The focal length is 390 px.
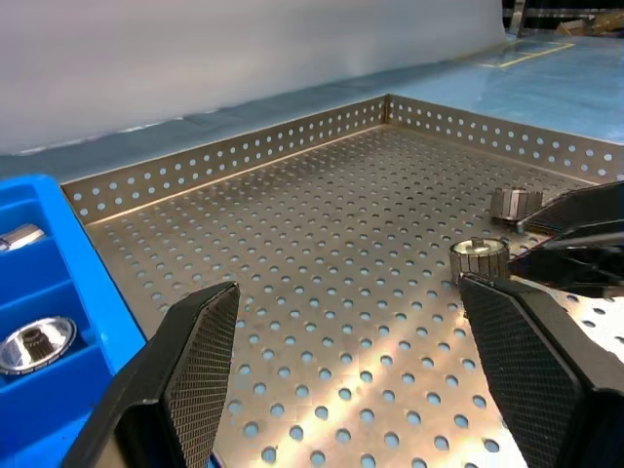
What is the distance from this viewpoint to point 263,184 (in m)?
0.395

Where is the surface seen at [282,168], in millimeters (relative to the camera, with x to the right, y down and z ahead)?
(-33, -74, 423)

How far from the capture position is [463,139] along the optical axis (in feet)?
1.485

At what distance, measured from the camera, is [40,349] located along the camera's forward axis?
17.5 centimetres

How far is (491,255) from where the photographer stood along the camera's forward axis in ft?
0.781

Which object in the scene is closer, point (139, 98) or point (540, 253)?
point (540, 253)

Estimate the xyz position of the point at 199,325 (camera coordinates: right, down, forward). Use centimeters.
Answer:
(-2.3, 1.8, 7.7)

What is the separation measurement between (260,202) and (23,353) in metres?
0.227

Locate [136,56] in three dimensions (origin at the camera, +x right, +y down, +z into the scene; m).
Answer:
(-0.227, -0.232, 0.491)

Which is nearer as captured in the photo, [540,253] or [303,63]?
[540,253]

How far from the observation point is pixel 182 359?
67 mm

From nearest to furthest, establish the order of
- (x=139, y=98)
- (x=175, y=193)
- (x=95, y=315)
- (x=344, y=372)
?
(x=95, y=315) < (x=344, y=372) < (x=175, y=193) < (x=139, y=98)

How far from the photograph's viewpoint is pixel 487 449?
0.564 feet

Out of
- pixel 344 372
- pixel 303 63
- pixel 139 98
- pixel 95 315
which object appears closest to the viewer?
pixel 95 315

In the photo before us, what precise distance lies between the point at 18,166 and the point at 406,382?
47.1 centimetres

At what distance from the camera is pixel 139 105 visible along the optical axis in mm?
521

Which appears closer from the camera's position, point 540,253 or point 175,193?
point 540,253

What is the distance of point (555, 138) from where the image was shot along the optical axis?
38.0cm

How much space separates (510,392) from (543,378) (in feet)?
0.049

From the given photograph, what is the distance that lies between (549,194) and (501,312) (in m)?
0.326

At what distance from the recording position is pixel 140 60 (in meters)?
0.497

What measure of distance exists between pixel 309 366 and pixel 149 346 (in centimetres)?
15.2

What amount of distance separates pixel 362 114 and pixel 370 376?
0.378 metres
